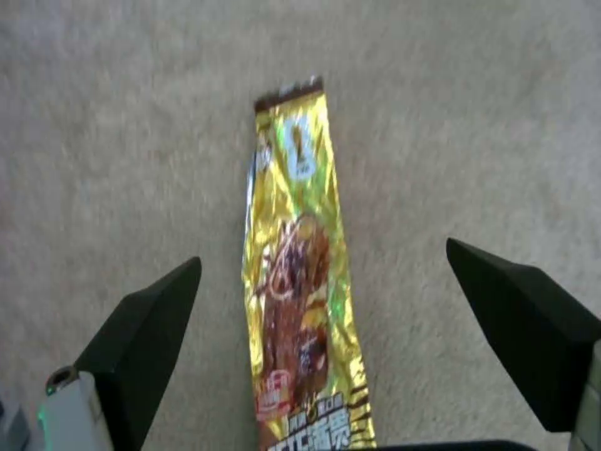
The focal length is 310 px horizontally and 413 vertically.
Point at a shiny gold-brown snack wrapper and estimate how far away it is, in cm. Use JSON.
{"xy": [310, 381], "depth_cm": 18.9}
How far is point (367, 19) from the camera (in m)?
0.250
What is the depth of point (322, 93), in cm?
21.2
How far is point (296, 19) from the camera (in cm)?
23.6
